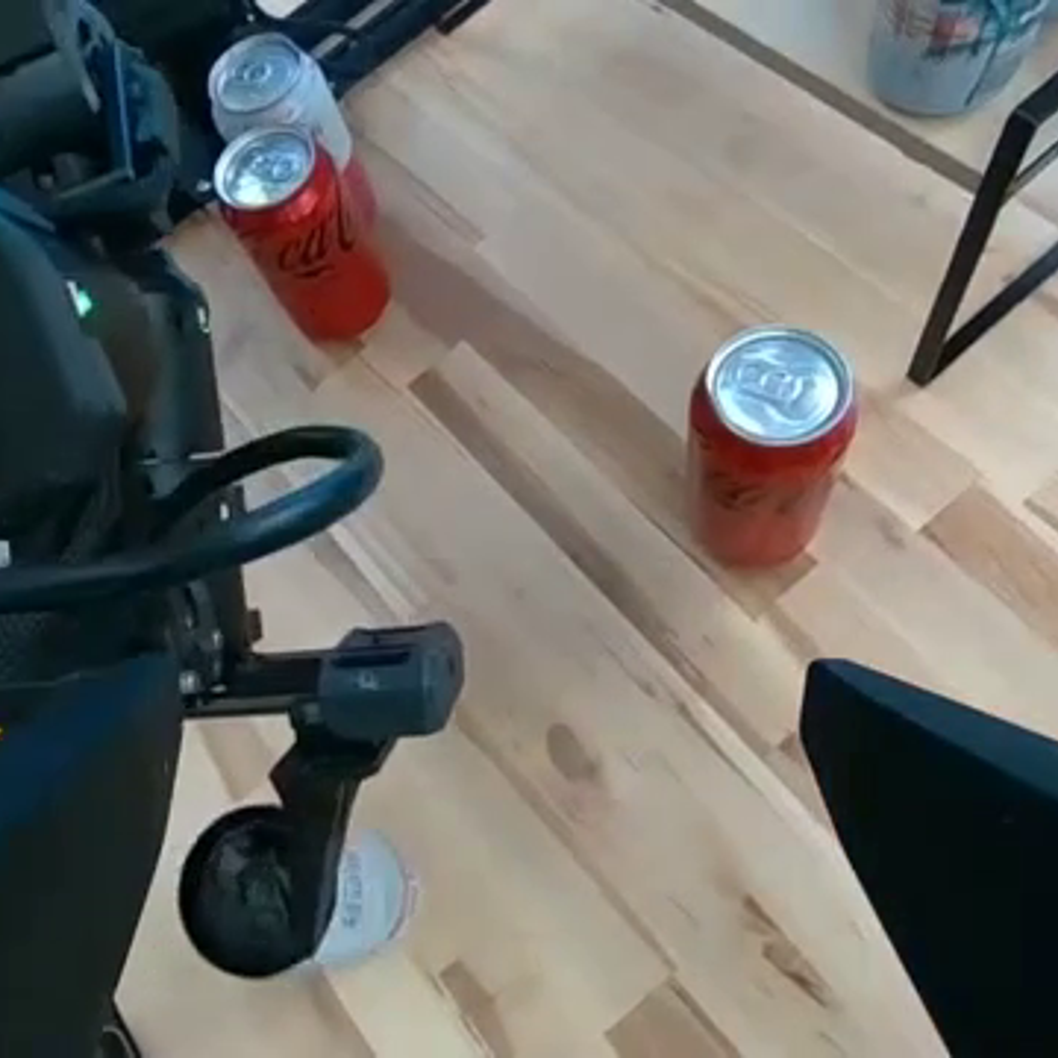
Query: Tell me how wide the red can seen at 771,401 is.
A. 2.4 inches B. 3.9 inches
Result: A
